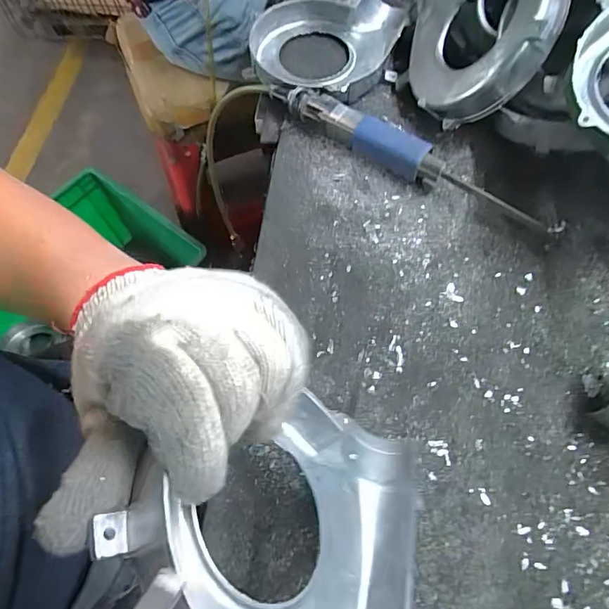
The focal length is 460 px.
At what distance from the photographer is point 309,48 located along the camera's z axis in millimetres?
534

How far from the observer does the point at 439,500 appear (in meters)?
0.320

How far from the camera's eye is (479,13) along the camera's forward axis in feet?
1.524

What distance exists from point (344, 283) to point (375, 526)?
0.193 metres

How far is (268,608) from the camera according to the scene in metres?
0.196

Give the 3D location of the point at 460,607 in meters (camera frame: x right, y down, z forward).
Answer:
(0.100, 0.194, 0.292)

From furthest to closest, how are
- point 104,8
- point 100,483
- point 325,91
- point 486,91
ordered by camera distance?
1. point 104,8
2. point 325,91
3. point 486,91
4. point 100,483

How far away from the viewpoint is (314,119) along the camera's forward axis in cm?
45.3

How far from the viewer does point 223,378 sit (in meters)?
0.177

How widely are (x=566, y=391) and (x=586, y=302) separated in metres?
0.080

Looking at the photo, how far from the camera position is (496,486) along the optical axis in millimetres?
320

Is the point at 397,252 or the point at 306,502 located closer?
the point at 306,502

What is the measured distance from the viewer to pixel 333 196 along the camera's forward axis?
43.4cm

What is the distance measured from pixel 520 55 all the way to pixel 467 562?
0.385 metres

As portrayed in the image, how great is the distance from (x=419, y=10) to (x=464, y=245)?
0.274 m

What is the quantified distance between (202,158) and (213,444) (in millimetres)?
837

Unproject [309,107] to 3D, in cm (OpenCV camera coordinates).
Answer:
(0.5, -19.4, 45.1)

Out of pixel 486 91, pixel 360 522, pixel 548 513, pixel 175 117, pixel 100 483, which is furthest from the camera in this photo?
pixel 175 117

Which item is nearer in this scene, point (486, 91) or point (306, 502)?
point (306, 502)

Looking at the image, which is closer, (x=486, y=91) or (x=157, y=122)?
(x=486, y=91)

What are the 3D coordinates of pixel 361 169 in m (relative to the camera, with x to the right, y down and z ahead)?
(0.056, -0.131, 0.444)

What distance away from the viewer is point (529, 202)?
428mm

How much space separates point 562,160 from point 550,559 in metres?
0.330
